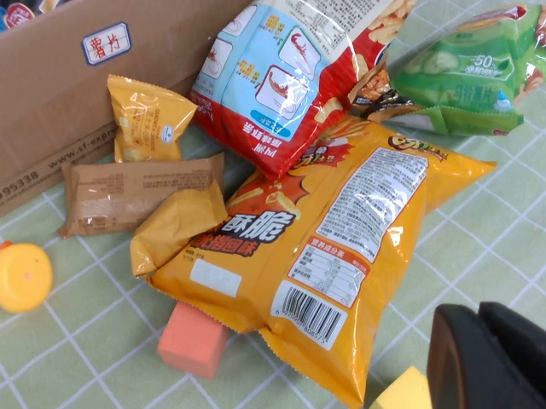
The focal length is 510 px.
- Give the pixel coordinates of a yellow block. (Use "absent" if it's out of view.)
- 409,394
- Depth estimate for the surface at 33,73, please. Say it as you would aloud.
- thirty-six centimetres
- Can you tell me whether the big yellow bag @ 341,214 or the surface at 489,394 is closer to the camera? (Use "absent" if it's out of view.)
- the surface at 489,394
